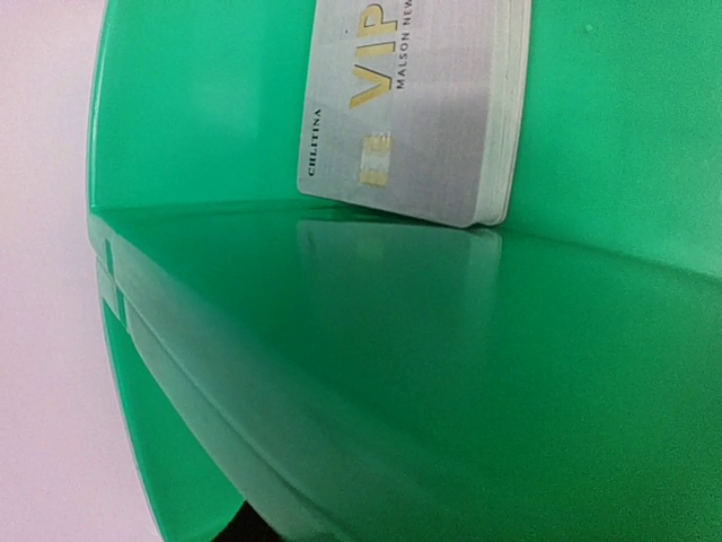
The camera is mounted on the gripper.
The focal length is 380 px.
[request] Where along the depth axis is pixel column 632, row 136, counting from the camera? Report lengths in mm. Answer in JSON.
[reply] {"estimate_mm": 62}
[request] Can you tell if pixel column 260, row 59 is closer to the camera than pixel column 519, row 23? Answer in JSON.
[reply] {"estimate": false}
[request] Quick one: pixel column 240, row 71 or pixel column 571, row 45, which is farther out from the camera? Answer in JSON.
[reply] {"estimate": "pixel column 240, row 71"}
